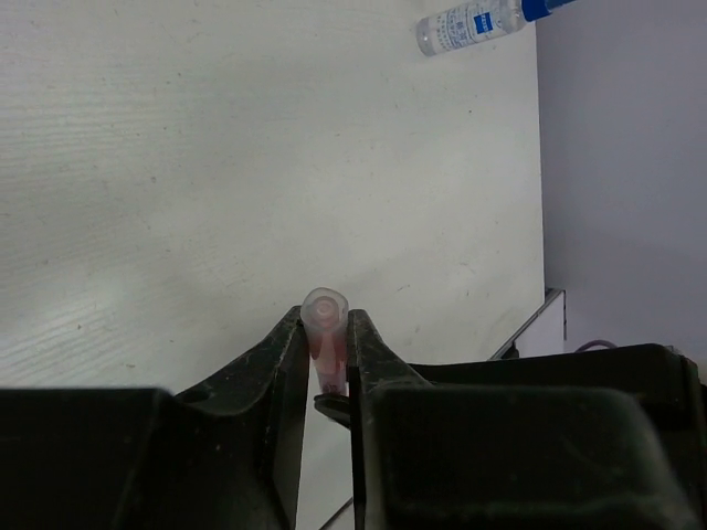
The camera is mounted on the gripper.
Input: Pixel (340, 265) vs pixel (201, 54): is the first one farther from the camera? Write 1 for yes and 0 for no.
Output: 1
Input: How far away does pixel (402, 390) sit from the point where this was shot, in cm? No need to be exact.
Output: 3
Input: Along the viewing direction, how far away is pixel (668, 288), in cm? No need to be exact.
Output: 61
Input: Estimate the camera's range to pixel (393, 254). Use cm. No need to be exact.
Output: 38
